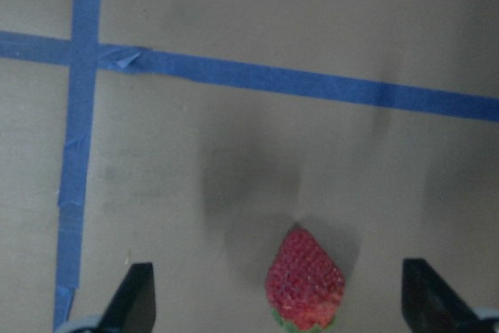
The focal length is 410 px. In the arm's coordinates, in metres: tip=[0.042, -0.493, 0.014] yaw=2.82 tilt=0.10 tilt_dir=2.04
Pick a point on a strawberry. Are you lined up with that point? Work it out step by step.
Strawberry: at (305, 284)
Going straight down, the gripper lands at: (274, 264)
Offset right in the image ≈ 0.010 m
Offset up in the image ≈ -0.003 m
Image right, in the arm's axes = (cos(yaw), sin(yaw)) = (cos(2.82), sin(2.82)) = (-0.949, 0.316)
Image up, in the arm's axes = (-sin(yaw), cos(yaw)) = (-0.316, -0.949)
Move = offset right × image right + offset up × image up = 0.010 × (-0.949, 0.316) + (-0.003) × (-0.316, -0.949) = (-0.009, 0.006) m
New position = tip + move = (0.042, -0.493) + (-0.009, 0.006) = (0.033, -0.487) m
Length of the move = √((-0.009)² + 0.006²) = 0.011 m
Lined up (within 0.02 m)? 0.011 < 0.02, so yes
